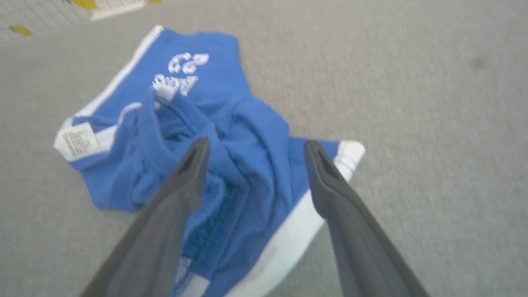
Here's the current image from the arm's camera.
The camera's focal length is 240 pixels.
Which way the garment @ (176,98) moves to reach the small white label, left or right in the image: left.
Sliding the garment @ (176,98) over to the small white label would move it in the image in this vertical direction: down.
